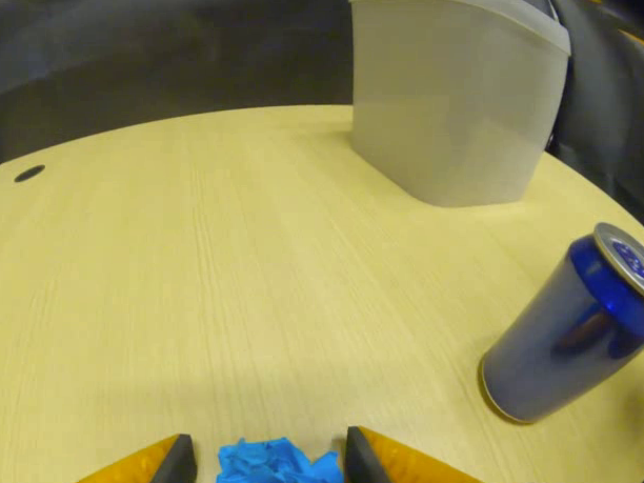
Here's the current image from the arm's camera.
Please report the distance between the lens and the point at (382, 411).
0.156 m

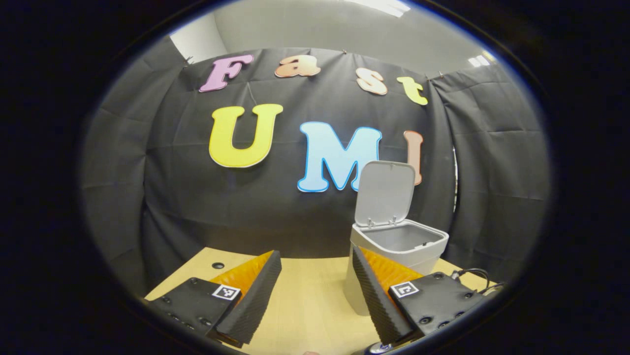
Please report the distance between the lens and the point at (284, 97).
0.680 m

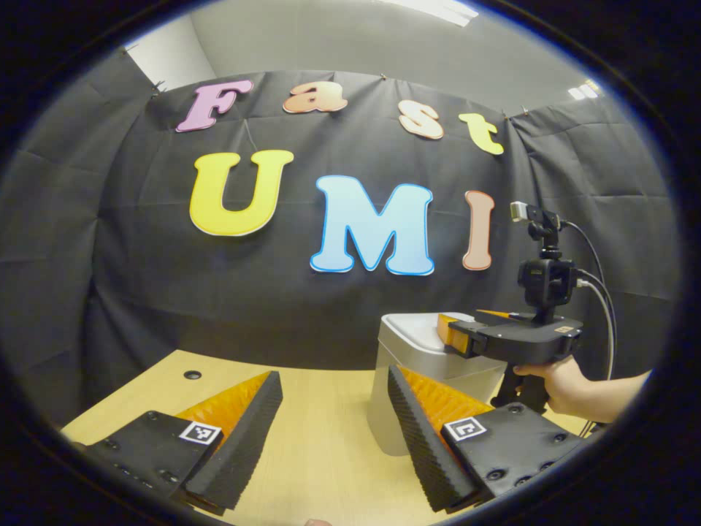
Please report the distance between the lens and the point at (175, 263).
0.629 m

